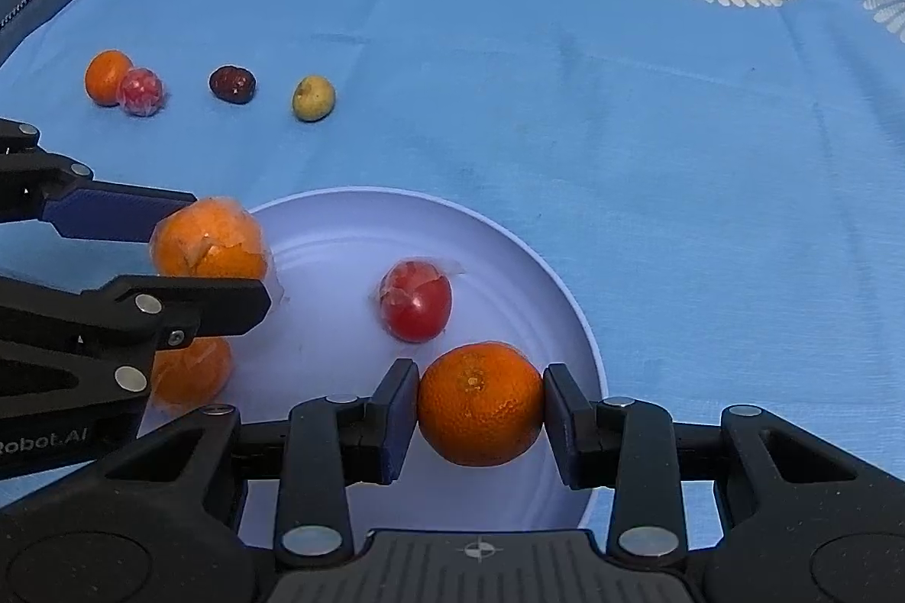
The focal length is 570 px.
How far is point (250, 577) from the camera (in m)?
0.049
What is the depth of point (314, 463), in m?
0.075
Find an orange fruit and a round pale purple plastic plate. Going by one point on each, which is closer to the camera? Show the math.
Orange fruit: pixel (479, 396), depth ≈ 13.2 cm
Round pale purple plastic plate: pixel (335, 241), depth ≈ 25.3 cm
Depths: 13.2 < 25.3
Closer: orange fruit
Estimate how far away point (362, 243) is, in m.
0.253
